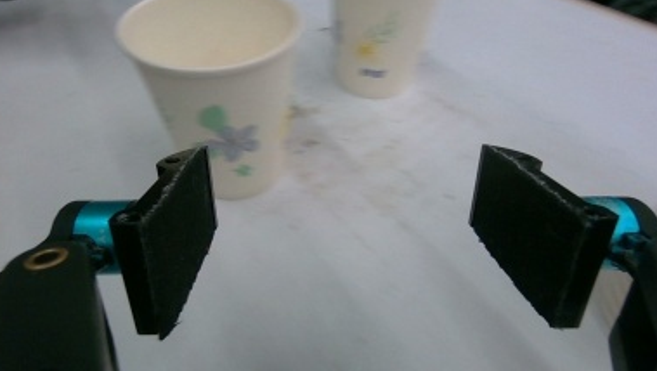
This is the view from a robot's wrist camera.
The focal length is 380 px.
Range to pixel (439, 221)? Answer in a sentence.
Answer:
The image puts pixel (439, 221) at a depth of 18.9 centimetres.
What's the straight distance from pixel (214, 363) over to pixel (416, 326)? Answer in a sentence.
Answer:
Measured point to point, pixel (214, 363) and pixel (416, 326) are 8.0 centimetres apart.
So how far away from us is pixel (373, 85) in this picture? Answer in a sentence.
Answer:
Relative to the camera, pixel (373, 85) sits at a depth of 24.6 centimetres.
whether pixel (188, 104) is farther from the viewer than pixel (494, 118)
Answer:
Nope.
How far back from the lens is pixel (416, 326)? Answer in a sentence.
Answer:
From the viewpoint of this photo, pixel (416, 326) is 15.3 centimetres away.
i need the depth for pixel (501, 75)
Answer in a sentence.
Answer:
The z-distance from the camera to pixel (501, 75) is 28.5 centimetres.
